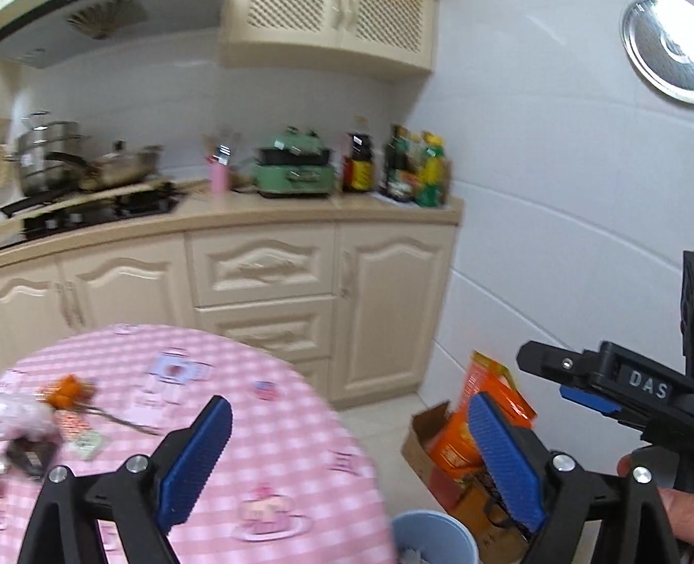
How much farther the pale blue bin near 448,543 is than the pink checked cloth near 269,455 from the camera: three hundred one millimetres.
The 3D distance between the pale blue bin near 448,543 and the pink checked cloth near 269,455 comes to six hundred forty-one millimetres.
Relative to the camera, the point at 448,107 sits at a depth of nine hundred fifty-three millimetres.
